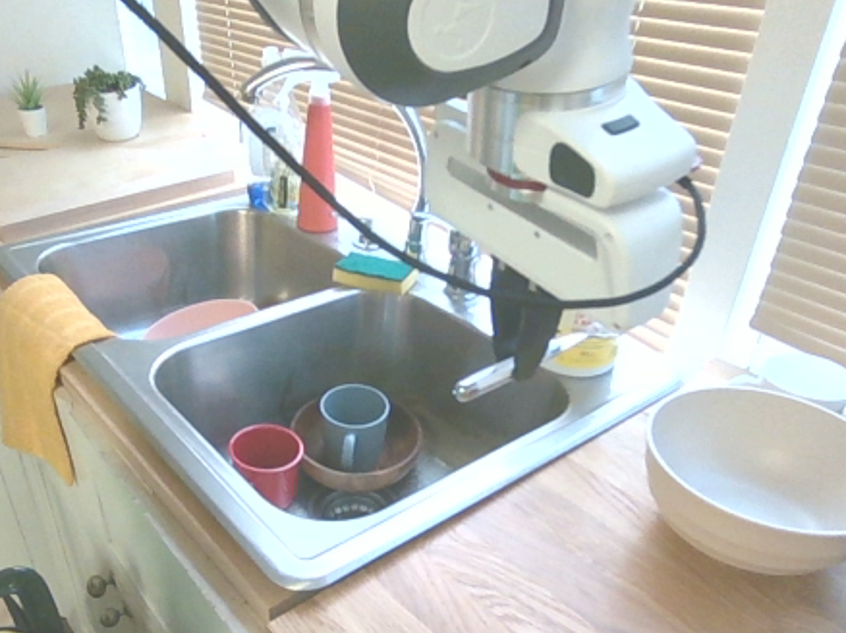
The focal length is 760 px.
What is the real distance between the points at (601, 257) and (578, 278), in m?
0.025
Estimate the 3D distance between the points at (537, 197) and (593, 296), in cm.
6.7
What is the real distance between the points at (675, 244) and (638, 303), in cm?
3.5
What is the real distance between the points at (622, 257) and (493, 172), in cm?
10.0
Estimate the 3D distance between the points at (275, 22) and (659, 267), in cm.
24.5
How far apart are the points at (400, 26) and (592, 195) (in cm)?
13.0
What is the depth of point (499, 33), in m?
0.332
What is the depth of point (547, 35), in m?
0.342
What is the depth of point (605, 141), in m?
0.377
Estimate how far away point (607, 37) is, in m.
0.371
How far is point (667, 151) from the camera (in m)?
0.375
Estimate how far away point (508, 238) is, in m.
0.481
